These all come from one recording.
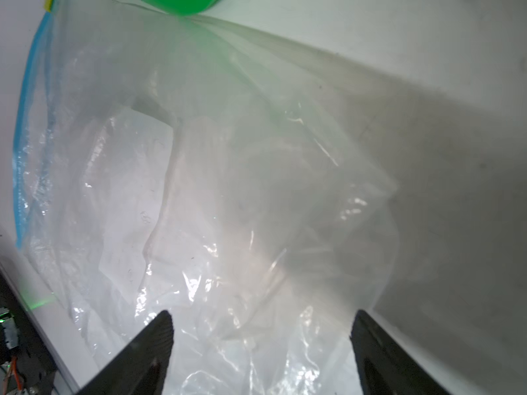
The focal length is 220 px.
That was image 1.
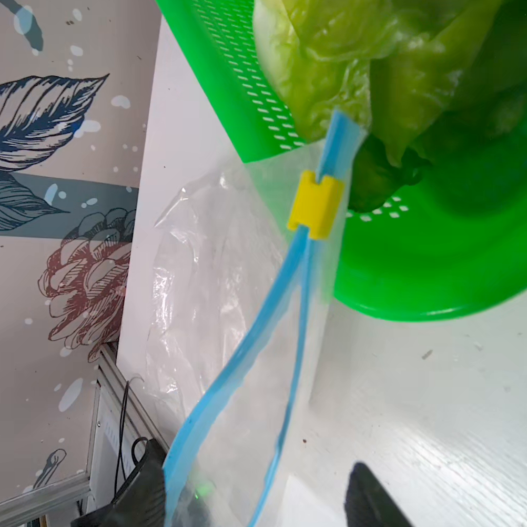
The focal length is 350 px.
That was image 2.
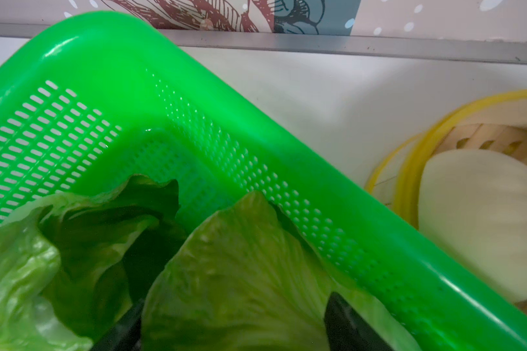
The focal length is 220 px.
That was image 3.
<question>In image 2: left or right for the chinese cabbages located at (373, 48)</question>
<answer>Right</answer>
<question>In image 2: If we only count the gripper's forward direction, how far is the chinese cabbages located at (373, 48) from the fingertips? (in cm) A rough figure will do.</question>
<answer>Approx. 9 cm</answer>
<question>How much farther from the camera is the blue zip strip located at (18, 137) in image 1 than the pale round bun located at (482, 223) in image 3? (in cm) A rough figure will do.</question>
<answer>17 cm</answer>
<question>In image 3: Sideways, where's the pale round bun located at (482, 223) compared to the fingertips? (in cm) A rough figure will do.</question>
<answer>11 cm to the right</answer>
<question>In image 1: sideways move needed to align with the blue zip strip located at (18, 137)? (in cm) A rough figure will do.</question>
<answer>30 cm to the left</answer>
